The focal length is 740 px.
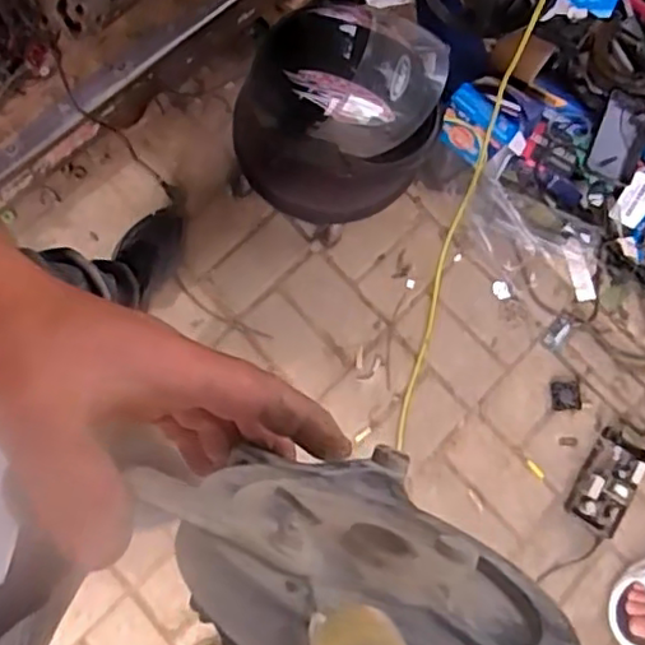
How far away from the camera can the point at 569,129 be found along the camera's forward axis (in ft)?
4.226

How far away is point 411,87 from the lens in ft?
3.219

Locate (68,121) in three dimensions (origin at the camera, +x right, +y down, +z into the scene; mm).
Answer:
(-383, -304, 1061)

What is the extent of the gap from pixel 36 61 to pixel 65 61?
4.2 cm

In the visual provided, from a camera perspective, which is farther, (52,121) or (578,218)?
(578,218)

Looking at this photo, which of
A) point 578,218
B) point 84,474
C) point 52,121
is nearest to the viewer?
point 84,474

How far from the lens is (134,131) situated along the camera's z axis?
53.52 inches

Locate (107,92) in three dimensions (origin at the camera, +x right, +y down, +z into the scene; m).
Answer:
(-0.329, -0.353, 1.069)

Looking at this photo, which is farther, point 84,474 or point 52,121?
point 52,121

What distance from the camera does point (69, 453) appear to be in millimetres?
219

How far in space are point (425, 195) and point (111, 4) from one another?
65.2cm

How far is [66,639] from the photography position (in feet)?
4.260

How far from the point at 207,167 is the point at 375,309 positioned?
41.1 cm

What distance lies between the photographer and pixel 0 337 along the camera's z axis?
242mm

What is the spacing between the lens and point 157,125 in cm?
136.3

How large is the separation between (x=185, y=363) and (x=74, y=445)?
0.056 metres

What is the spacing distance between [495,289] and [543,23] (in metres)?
0.492

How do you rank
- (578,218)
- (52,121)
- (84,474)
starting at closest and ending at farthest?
1. (84,474)
2. (52,121)
3. (578,218)

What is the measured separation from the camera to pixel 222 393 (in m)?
0.273

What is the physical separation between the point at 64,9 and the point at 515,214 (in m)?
0.840

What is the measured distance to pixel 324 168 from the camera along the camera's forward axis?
1.116m

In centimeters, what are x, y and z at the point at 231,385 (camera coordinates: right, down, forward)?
(-3.3, 2.0, 27.3)
